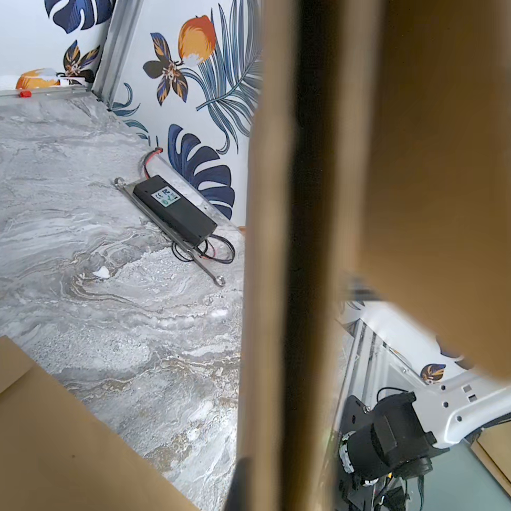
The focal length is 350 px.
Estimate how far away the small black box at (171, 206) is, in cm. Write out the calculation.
Actual size ~ 14.1 cm
Edge pixels: (144, 181), (206, 238)
Apparent size = sqrt((206 - 144)**2 + (238 - 181)**2) = 84 px
Depth = focal length * actual size / apparent size = 350 * 14.1 / 84 = 58.8 cm
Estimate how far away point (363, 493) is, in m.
0.498
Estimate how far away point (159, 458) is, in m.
0.383
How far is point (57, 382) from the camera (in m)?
0.368
